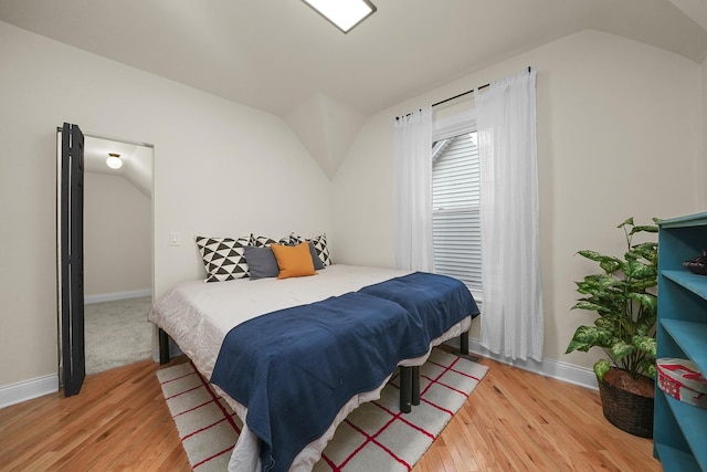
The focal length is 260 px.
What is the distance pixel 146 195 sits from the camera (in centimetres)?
425

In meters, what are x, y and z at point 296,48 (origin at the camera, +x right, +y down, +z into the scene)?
(-0.44, -1.46, 2.02)

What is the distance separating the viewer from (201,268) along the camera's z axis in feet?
8.21

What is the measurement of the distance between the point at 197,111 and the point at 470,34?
95.9 inches

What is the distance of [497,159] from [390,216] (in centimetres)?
118

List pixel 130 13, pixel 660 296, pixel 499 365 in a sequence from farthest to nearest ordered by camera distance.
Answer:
pixel 499 365
pixel 130 13
pixel 660 296

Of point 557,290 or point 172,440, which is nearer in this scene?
point 172,440

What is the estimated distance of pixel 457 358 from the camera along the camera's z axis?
223 centimetres

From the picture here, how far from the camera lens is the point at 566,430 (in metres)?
1.41

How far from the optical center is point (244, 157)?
2812 millimetres

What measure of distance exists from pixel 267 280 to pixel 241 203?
0.97m

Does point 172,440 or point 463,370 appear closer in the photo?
point 172,440

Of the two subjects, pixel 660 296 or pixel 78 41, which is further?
pixel 78 41

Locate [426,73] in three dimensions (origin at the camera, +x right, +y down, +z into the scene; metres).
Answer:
(0.66, -1.46, 2.34)

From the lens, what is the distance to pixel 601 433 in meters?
1.39

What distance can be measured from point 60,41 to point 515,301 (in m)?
3.90

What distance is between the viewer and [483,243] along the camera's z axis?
2242 millimetres

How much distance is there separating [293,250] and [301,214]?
2.81 ft

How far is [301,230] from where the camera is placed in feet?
10.8

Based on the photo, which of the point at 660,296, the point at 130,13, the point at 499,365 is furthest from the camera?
the point at 499,365

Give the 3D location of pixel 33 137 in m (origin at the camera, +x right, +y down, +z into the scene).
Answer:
(-2.19, -0.67, 1.78)

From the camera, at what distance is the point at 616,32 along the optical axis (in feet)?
5.56

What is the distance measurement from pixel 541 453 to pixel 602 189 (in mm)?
1667
